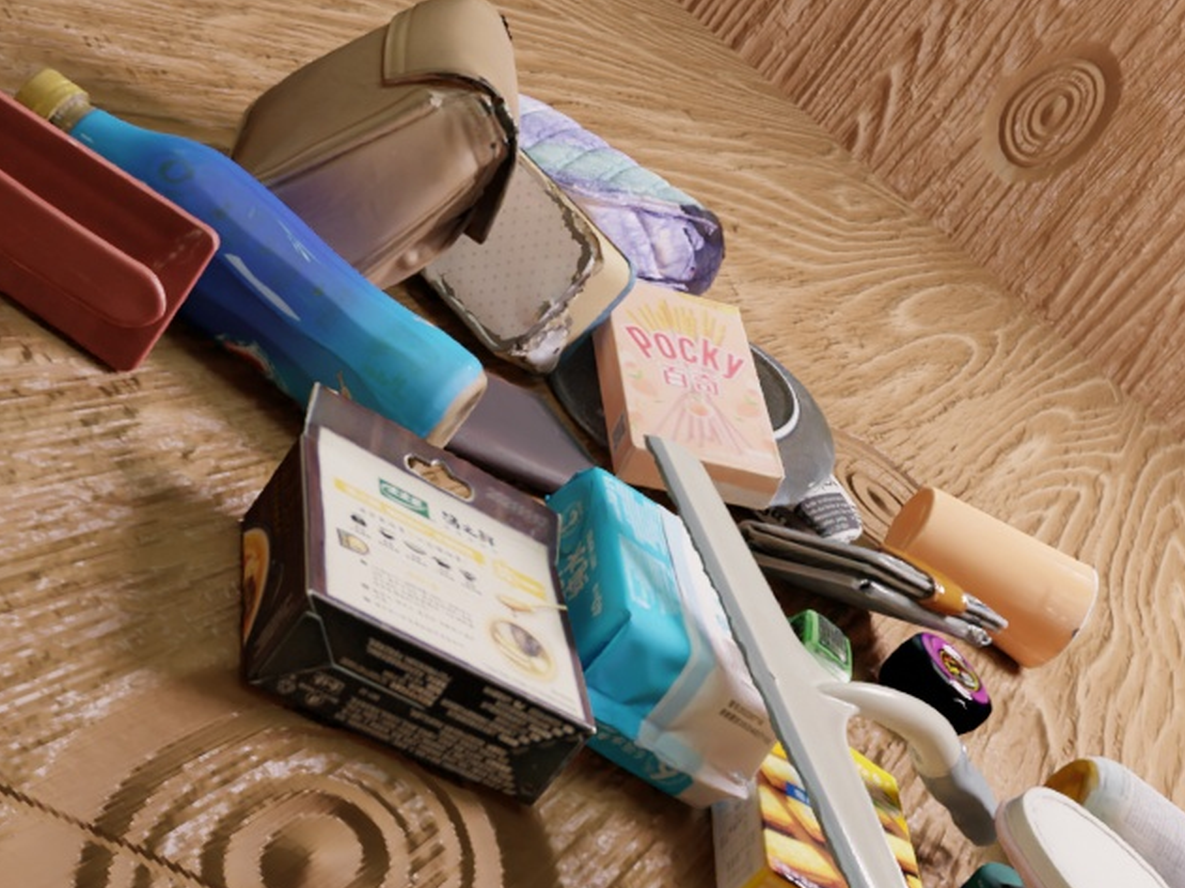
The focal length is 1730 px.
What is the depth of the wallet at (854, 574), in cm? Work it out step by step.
Edge pixels: (743, 536), (1002, 619)
True size ≈ 14.8 cm
Size in the image = √((1002 − 743)² + (619 − 536)²) = 272 px
Depth = focal length × true size / size in the image = 1730 × 14.8 / 272 = 94.1 cm
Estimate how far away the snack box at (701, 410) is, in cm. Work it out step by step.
Edge pixels: (665, 288), (665, 491)
True size ≈ 10.9 cm
Size in the image = 491 − 288 = 203 px
Depth = focal length × true size / size in the image = 1730 × 10.9 / 203 = 92.9 cm
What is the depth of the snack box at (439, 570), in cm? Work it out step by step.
Edge pixels: (242, 538), (593, 721)
True size ≈ 13.9 cm
Size in the image = √((593 − 242)² + (721 − 538)²) = 396 px
Depth = focal length × true size / size in the image = 1730 × 13.9 / 396 = 60.7 cm
